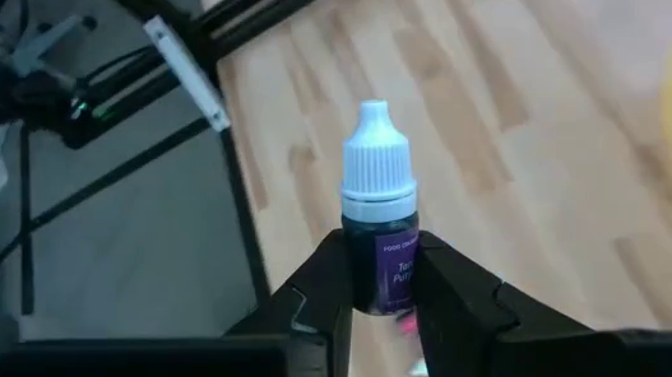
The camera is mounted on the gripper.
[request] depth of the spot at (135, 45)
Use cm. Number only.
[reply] 206.2
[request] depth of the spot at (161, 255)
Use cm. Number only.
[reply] 164.0
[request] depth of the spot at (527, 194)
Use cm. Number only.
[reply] 37.0
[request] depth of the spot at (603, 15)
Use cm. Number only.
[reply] 38.1
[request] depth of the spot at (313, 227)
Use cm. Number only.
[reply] 45.2
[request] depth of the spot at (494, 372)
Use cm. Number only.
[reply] 6.2
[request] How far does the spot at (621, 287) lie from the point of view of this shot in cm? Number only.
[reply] 32.3
